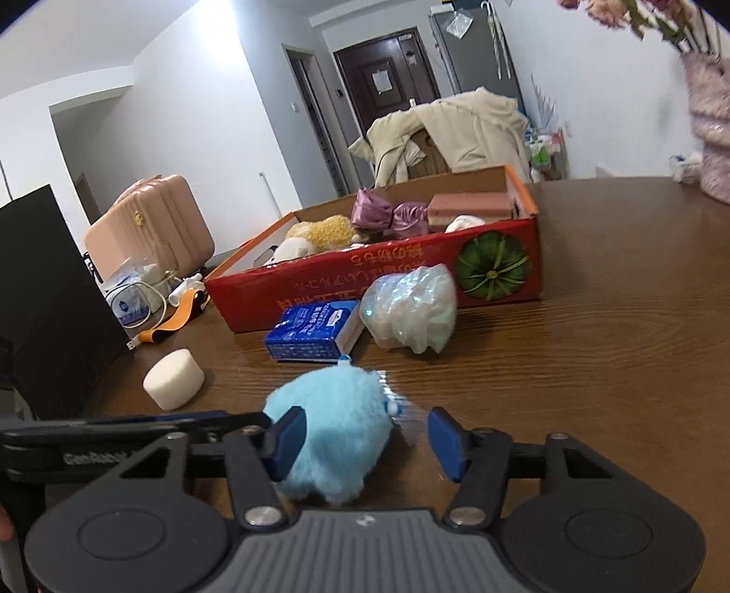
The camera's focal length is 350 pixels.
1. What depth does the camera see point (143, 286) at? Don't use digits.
Fifty-seven centimetres.
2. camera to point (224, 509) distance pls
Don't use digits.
Seventeen centimetres.
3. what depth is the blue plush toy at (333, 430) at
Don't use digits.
Sixteen centimetres.
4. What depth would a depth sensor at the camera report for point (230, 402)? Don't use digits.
Twenty-seven centimetres.
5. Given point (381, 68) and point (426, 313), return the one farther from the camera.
Point (381, 68).
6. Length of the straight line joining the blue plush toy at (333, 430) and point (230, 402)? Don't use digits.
Fifteen centimetres.
